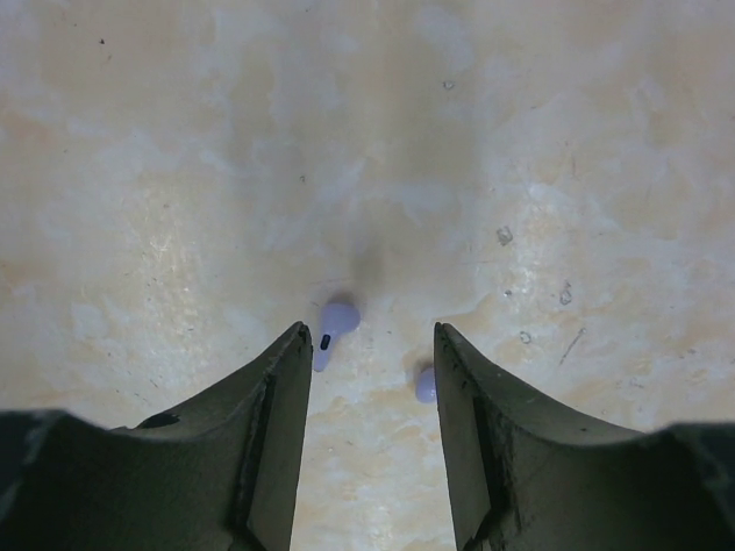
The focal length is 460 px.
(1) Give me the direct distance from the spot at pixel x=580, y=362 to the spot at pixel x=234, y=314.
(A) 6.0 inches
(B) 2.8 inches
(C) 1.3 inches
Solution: A
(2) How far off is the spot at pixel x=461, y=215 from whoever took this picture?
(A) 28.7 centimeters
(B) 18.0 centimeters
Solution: B
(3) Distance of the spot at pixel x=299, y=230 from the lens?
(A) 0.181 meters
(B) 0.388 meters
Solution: A
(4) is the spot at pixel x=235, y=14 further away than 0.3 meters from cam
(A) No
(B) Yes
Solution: A
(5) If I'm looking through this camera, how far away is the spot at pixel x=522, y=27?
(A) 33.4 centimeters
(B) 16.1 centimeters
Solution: B
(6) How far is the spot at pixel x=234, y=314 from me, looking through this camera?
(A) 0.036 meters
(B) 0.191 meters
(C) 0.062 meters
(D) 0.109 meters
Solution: B
